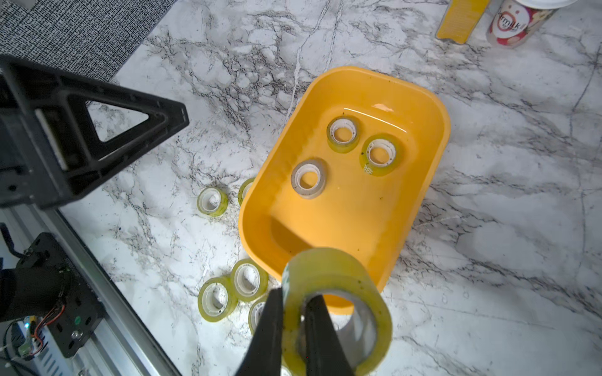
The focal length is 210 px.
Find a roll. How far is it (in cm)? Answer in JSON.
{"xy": [218, 300], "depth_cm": 28.3}
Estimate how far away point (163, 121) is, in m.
0.144
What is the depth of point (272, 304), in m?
0.082
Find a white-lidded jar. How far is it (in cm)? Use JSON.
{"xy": [519, 17], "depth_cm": 25.8}
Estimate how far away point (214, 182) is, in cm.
33.6
